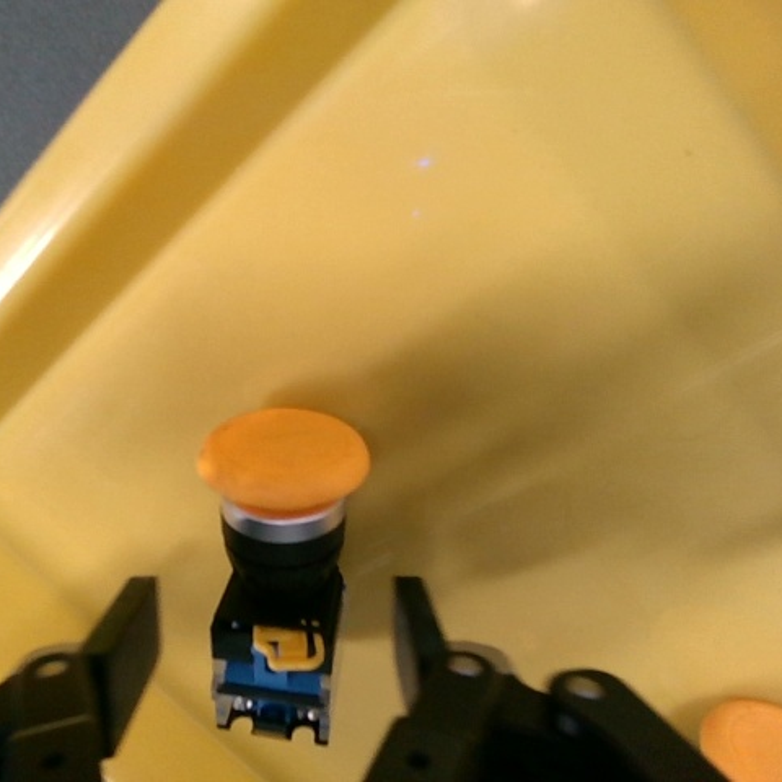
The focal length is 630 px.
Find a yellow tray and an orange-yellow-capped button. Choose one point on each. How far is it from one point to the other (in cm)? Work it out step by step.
Yellow tray: at (502, 235), depth: about 13.4 cm
Orange-yellow-capped button: at (282, 463), depth: about 13.1 cm
Difference in the image plane: about 6.7 cm
Depth difference = 13.4 - 13.1 = 0.3 cm
Straight-line distance = sqrt(difference in the image plane^2 + depth difference^2) = sqrt(6.7^2 + 0.3^2) = 6.7 cm
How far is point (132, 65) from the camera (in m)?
0.10
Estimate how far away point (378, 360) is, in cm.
15.0
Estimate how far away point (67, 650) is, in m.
0.12
